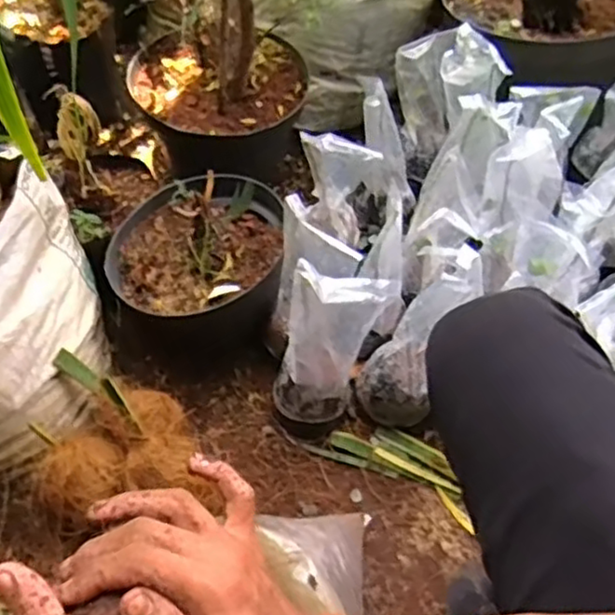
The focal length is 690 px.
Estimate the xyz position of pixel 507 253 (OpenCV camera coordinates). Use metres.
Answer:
(0.246, -0.066, 0.853)

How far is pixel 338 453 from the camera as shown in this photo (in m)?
0.846

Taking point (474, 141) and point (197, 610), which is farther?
point (474, 141)

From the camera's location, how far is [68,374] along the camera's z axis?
811mm

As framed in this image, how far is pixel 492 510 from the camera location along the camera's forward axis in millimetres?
479

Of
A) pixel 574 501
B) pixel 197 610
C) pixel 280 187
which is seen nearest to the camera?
pixel 197 610

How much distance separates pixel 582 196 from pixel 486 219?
130mm

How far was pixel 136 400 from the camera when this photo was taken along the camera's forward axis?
0.812 meters

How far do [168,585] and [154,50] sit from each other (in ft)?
3.291

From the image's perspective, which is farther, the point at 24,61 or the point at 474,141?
the point at 24,61

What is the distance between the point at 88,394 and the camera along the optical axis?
822mm

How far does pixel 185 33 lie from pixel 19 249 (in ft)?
1.661

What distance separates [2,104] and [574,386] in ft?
1.240

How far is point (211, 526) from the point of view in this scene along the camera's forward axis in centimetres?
36.2

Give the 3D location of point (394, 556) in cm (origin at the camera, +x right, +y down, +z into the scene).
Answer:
(10.1, 29.0, 79.7)

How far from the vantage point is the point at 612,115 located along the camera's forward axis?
1.067 meters

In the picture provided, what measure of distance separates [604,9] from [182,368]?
3.015 ft

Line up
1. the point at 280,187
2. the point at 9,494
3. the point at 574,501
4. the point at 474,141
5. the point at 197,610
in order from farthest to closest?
1. the point at 280,187
2. the point at 474,141
3. the point at 9,494
4. the point at 574,501
5. the point at 197,610

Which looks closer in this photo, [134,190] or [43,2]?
[134,190]

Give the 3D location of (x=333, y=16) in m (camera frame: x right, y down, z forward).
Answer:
(0.042, -0.482, 1.148)

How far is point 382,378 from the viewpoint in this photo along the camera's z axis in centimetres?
83.1

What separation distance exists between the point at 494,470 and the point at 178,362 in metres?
0.567

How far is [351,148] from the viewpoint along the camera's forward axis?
888mm
